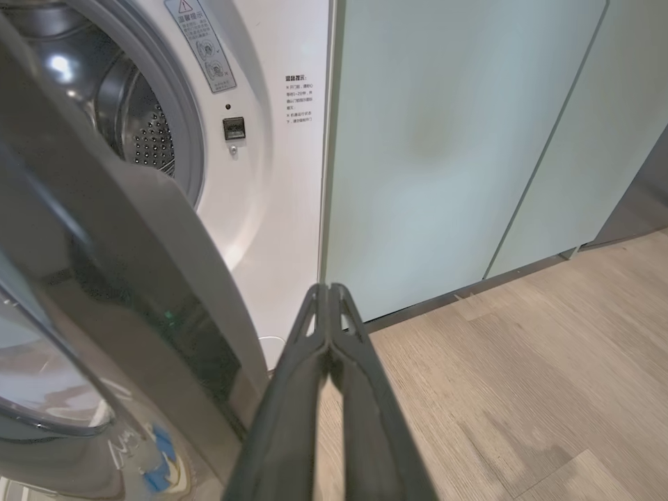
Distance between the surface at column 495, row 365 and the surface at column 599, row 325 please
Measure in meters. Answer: 0.324 meters.
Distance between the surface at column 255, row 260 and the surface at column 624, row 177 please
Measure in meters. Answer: 0.889 meters.
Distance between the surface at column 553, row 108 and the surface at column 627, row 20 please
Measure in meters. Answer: 0.158 meters.
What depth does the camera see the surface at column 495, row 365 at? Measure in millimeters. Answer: 714 millimeters.
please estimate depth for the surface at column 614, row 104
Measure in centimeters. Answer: 58.5 centimeters.
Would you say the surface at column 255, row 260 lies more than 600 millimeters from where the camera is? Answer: No.
